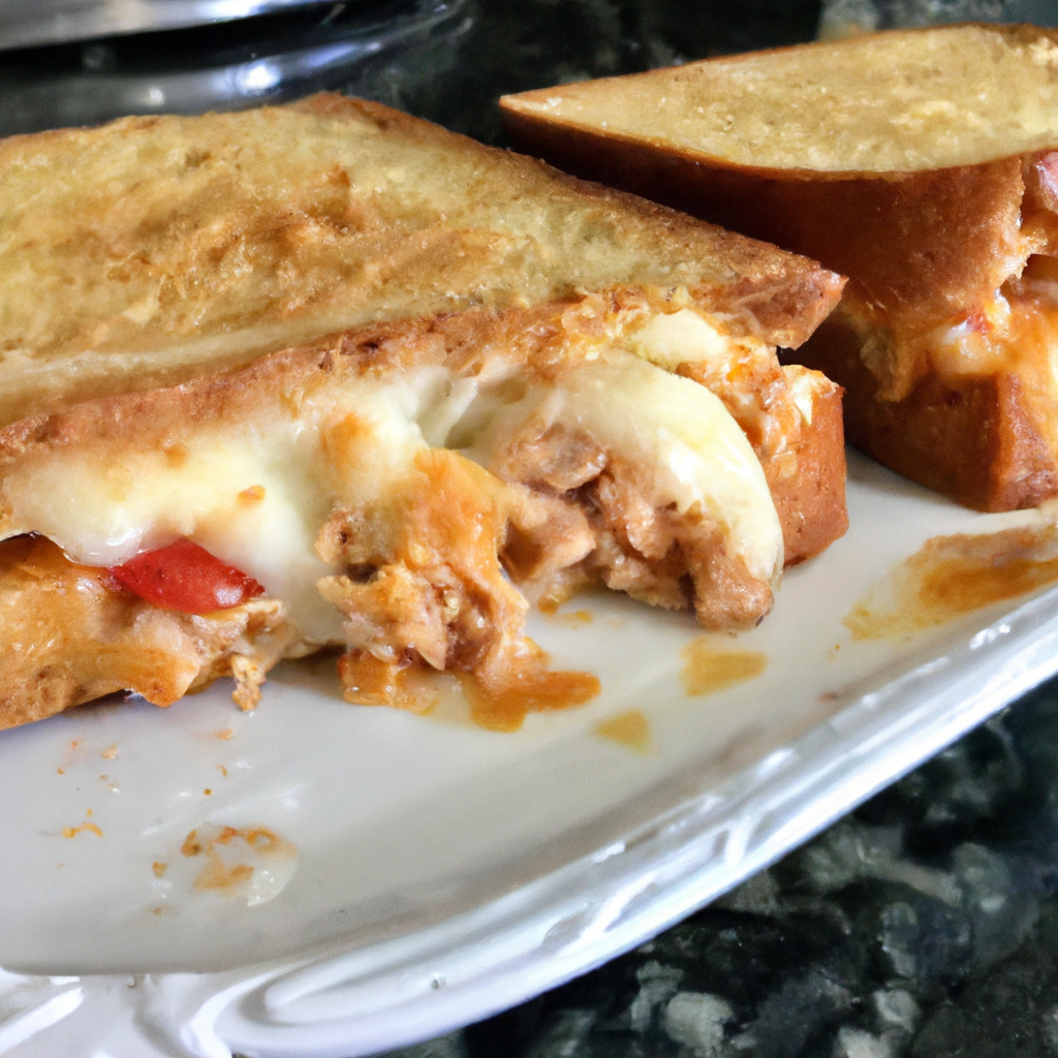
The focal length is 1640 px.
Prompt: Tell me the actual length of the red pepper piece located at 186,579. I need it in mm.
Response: 21 mm

